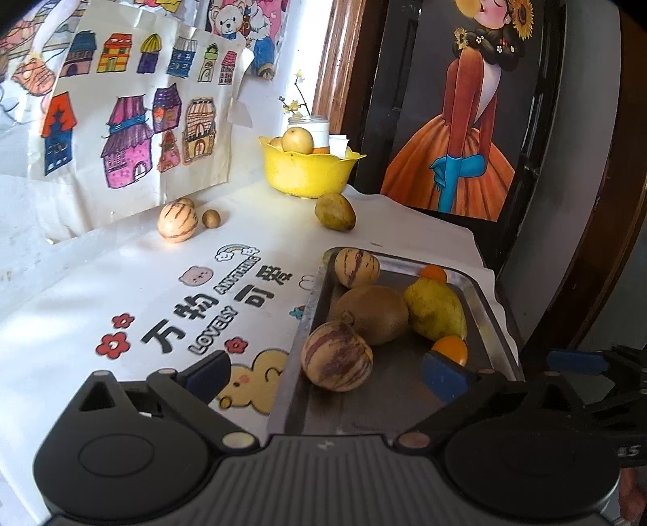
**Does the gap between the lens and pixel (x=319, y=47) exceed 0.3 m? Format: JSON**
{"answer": true}

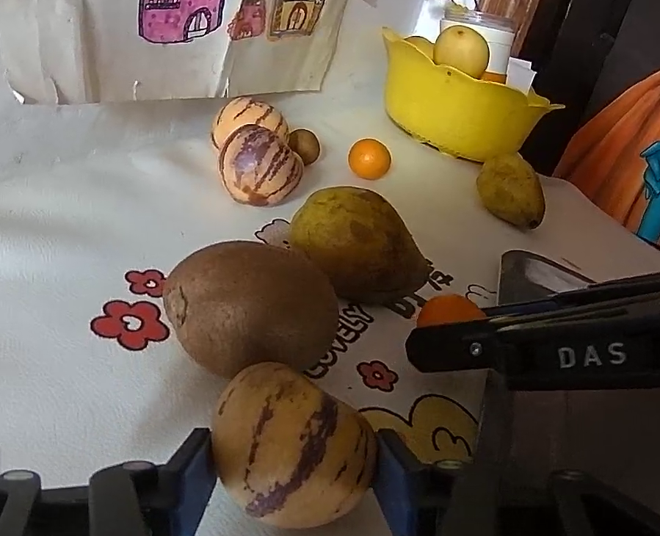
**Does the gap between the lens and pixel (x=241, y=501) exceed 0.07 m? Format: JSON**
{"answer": true}

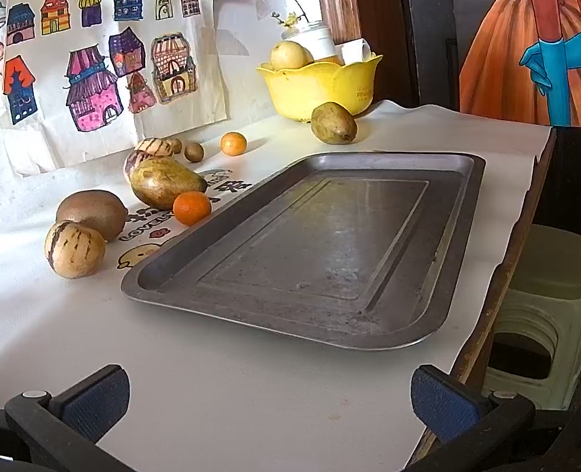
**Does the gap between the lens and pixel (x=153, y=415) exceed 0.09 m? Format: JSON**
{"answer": true}

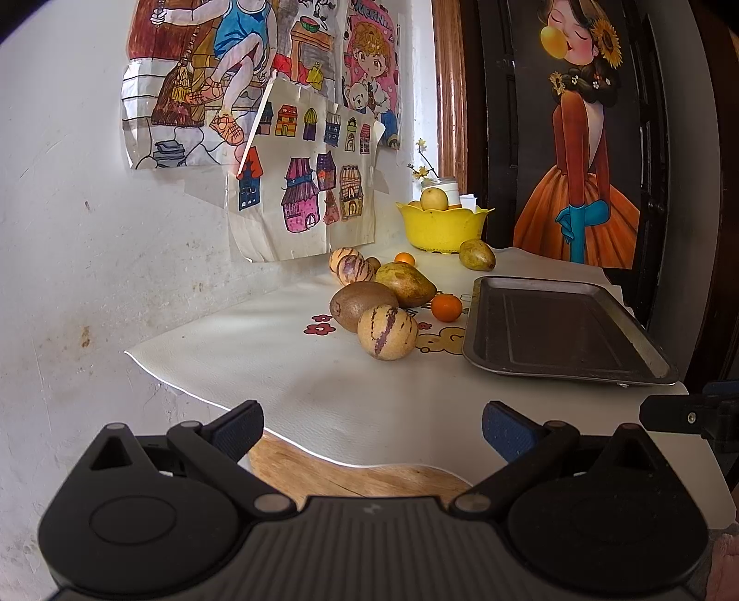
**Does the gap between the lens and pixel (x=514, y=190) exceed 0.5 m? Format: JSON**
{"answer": true}

